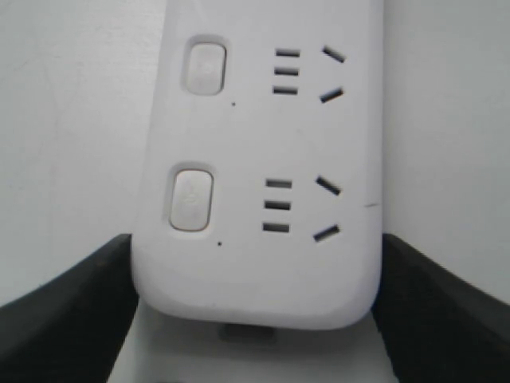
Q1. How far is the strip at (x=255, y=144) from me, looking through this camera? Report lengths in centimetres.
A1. 11.1

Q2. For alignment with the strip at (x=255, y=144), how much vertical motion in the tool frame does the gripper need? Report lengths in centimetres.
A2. up 4.1

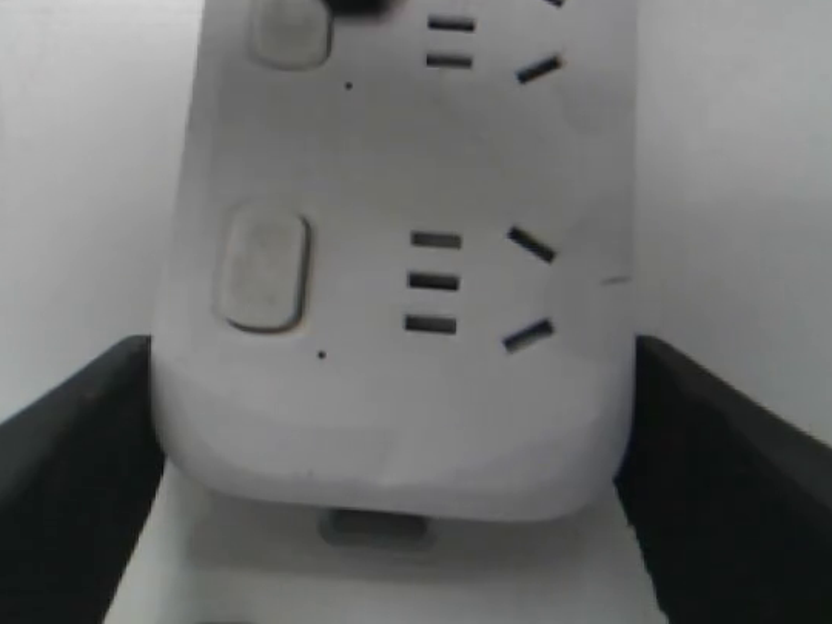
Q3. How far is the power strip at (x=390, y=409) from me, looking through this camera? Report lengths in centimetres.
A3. 10.2

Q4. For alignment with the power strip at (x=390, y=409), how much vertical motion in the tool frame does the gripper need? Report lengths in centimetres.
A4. up 1.2

